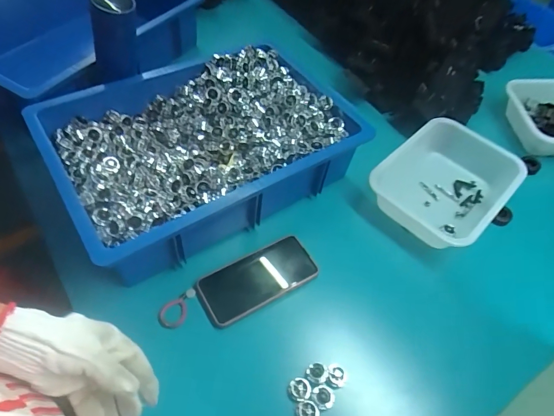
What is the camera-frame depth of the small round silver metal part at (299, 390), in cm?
47.0
